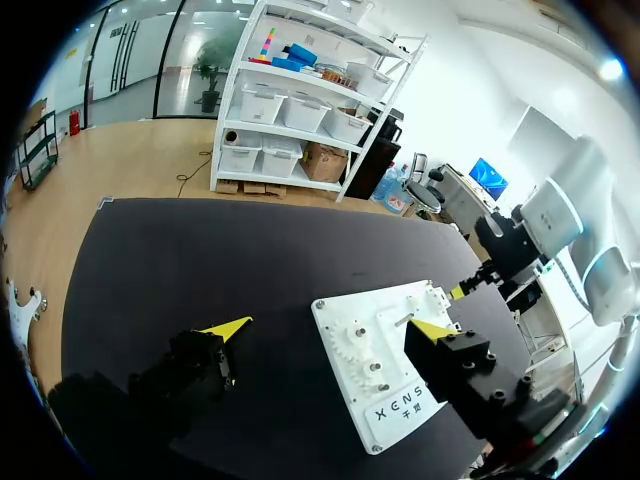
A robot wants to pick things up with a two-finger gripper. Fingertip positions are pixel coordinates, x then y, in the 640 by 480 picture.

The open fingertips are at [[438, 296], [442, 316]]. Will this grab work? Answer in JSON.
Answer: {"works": false, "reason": "finger_hits_object"}

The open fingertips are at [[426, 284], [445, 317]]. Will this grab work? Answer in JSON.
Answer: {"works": true}

